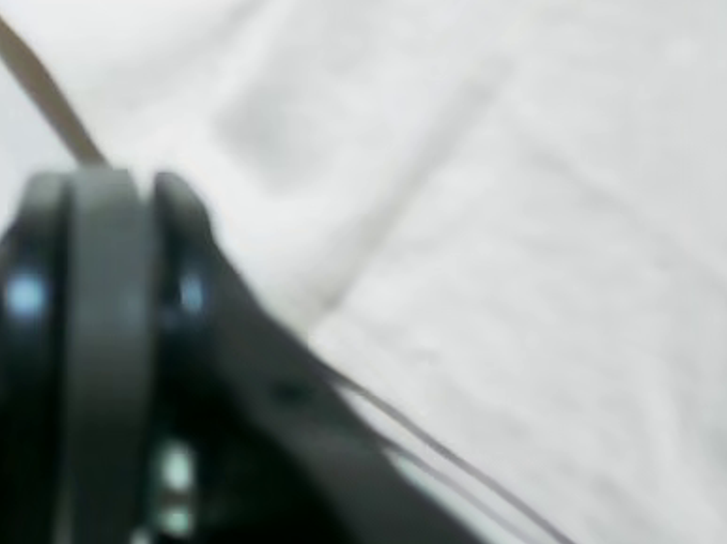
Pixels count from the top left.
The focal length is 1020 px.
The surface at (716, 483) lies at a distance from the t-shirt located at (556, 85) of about 7.1 cm.
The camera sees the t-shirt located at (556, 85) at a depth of 18.6 cm.
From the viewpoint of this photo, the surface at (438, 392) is 19.1 cm away.
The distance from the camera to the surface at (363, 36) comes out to 19.0 cm.
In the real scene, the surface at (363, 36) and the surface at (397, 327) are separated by 5.2 cm, point to point.
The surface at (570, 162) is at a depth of 18.6 cm.
